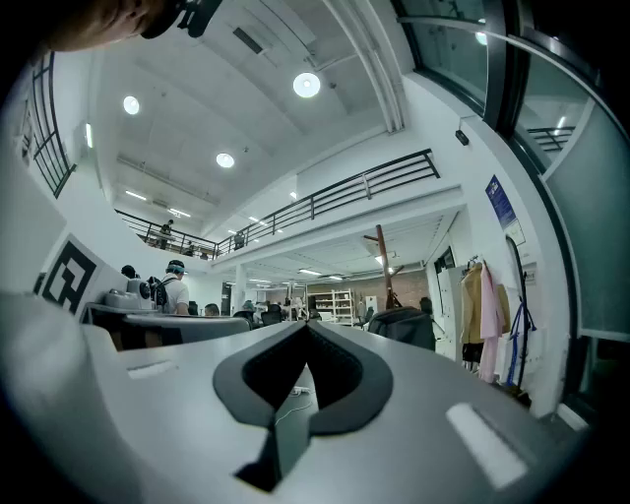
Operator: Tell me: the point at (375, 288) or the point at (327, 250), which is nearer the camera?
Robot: The point at (327, 250).
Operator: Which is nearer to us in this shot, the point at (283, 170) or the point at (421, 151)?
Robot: The point at (421, 151).
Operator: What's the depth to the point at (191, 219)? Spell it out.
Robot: Seven hundred one centimetres.
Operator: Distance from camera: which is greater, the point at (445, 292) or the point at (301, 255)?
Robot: The point at (301, 255).
